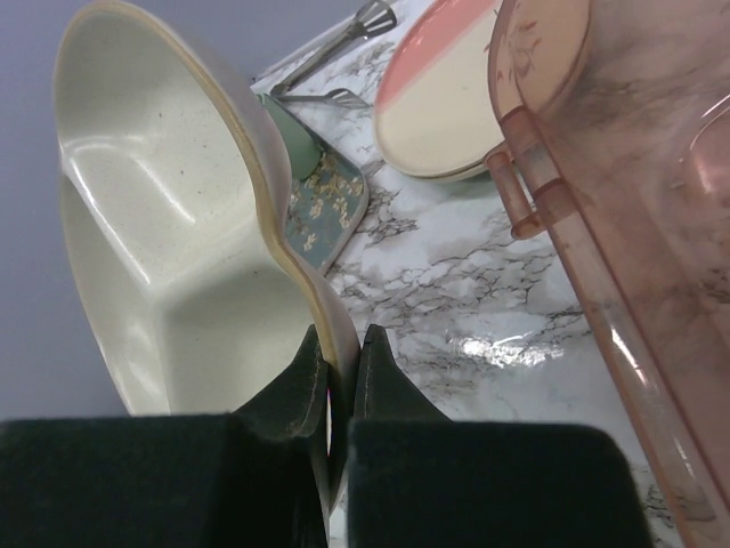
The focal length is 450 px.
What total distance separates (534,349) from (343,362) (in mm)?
246

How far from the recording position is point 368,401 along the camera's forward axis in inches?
3.33

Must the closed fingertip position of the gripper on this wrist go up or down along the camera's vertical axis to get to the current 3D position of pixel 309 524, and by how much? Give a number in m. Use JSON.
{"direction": "down", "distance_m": 0.018}

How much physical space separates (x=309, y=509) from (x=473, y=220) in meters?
0.353

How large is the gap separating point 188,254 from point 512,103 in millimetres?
149

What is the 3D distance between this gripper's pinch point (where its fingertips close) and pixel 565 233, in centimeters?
8.4

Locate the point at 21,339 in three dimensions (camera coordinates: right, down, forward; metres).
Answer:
(-0.556, 0.101, 0.709)

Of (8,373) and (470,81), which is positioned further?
(8,373)

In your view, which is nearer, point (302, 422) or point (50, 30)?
point (302, 422)

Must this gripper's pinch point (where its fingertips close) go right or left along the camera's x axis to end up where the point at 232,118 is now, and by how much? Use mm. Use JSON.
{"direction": "left", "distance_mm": 28}

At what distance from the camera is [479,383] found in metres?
0.341

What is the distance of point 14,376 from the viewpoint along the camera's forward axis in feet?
2.320

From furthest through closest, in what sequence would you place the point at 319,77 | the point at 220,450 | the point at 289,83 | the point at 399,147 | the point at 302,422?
the point at 289,83, the point at 319,77, the point at 399,147, the point at 302,422, the point at 220,450

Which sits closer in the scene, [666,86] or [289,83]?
[666,86]

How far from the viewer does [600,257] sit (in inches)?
5.77

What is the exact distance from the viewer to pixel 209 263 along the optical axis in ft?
0.540

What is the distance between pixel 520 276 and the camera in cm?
34.4

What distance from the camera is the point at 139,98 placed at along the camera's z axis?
0.576 ft

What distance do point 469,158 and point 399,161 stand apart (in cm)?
7.9

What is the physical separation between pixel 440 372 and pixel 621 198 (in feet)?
0.613

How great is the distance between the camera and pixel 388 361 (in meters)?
0.109

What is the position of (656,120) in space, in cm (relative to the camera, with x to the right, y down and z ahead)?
(19.8, -10.7, 30.4)

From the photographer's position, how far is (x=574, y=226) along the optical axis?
156mm

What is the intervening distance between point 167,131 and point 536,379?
27.2cm

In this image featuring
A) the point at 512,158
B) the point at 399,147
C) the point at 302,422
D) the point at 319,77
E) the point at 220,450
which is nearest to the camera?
the point at 220,450

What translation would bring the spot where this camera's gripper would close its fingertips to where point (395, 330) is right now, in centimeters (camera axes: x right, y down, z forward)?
(3.1, 3.1, 27.1)

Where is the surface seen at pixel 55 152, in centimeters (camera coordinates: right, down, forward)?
(-51.1, -20.3, 72.3)
